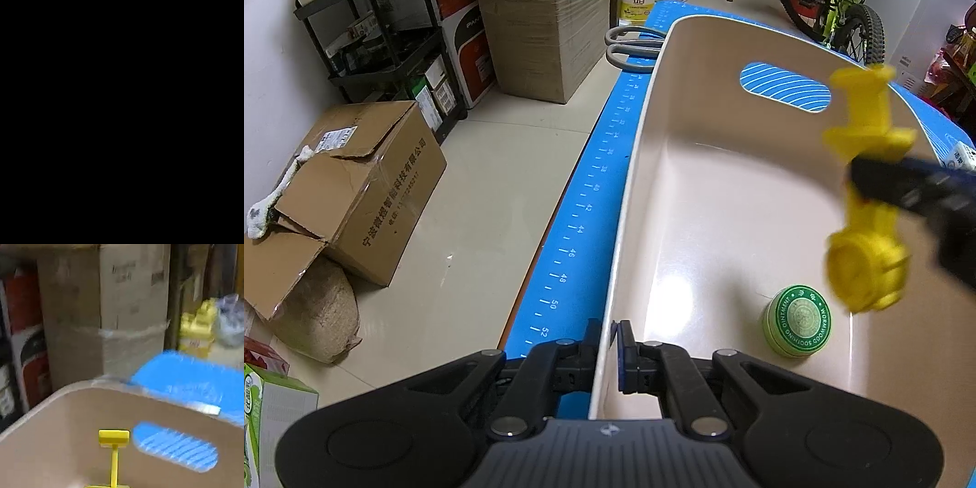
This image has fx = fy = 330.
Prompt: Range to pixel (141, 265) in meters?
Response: 0.990

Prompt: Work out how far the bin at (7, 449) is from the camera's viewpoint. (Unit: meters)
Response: 0.230

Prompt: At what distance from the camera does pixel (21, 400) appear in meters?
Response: 1.134

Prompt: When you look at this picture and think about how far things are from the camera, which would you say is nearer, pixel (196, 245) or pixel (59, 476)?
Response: pixel (59, 476)

